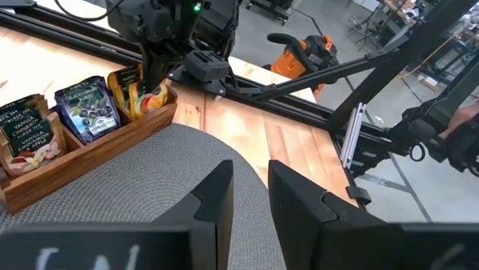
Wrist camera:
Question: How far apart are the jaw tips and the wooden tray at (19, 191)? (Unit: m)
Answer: approx 0.263 m

